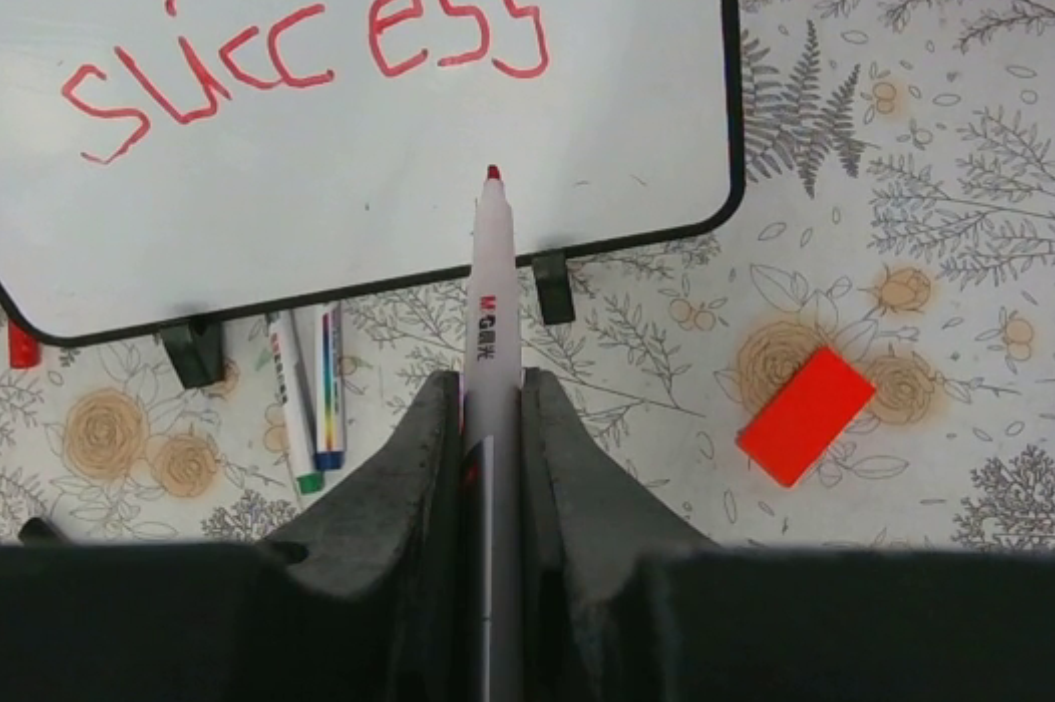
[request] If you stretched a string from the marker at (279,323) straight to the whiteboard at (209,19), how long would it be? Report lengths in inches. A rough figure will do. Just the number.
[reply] 5
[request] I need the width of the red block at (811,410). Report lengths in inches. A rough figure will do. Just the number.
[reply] 1
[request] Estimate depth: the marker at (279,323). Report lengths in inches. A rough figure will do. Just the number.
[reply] 14
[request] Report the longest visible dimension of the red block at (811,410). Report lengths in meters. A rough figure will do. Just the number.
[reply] 0.05
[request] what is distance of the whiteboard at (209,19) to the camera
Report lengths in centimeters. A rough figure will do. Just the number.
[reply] 28
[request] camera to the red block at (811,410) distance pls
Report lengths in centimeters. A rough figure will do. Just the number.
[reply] 33
